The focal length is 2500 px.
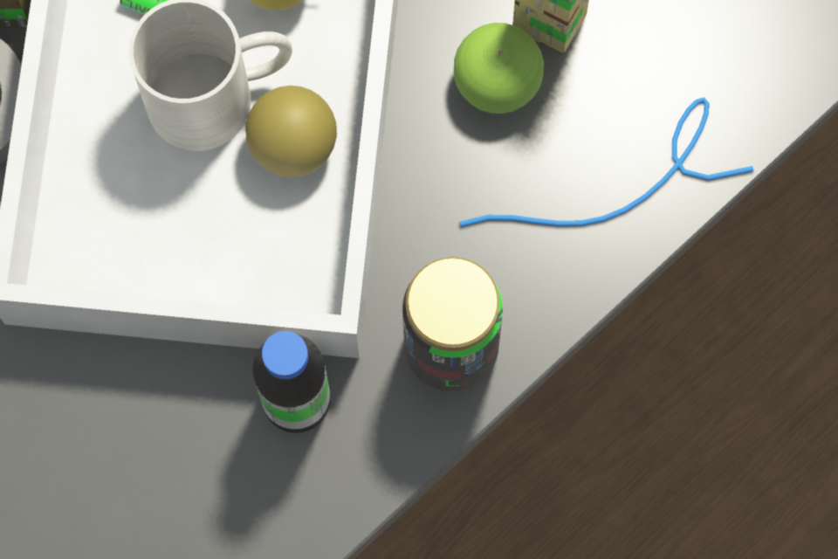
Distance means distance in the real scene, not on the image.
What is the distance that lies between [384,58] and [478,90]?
0.245ft

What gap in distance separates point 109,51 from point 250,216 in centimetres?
16.7

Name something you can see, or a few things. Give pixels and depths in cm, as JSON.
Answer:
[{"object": "ball", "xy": [291, 131], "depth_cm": 178.9}]

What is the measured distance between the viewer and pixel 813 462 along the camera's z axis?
2712mm

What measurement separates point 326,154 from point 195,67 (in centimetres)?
13.2

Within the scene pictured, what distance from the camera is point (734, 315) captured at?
2755 millimetres

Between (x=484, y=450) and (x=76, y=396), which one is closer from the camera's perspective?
(x=76, y=396)

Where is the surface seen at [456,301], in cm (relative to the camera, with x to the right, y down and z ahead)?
(2.5, 1.5, 168.9)

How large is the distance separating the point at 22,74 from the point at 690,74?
493 millimetres

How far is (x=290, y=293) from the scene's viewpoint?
182.5 centimetres

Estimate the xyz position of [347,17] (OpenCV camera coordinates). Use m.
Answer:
(-0.053, -0.197, 1.880)

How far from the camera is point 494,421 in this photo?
180.4cm

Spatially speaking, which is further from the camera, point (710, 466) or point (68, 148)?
point (710, 466)

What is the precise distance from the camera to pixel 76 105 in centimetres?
186.4

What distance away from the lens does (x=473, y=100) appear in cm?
182.8

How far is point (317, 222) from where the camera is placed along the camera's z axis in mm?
1839

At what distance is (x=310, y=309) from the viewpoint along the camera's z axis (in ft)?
5.977
